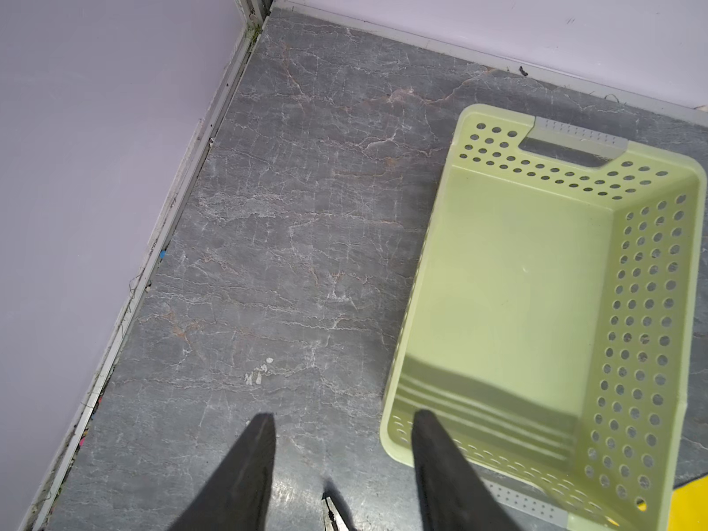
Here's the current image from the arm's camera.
From where the picture was taken, the green basket at [643, 322] is about 283 millimeters away.
From the camera's viewpoint, the closer of the point at [366, 494] and the point at [360, 149] is the point at [366, 494].
The point at [310, 446] appears at a camera distance of 311 millimeters.
In camera coordinates, the point at [200, 83] has a depth of 384 millimeters.
The point at [606, 409] has a depth from the camera of 291 millimeters.
The distance from the camera to the point at [25, 252] is 242 millimeters.
The distance separating the point at [310, 446] and the point at [118, 305] is roughly 279 millimeters.
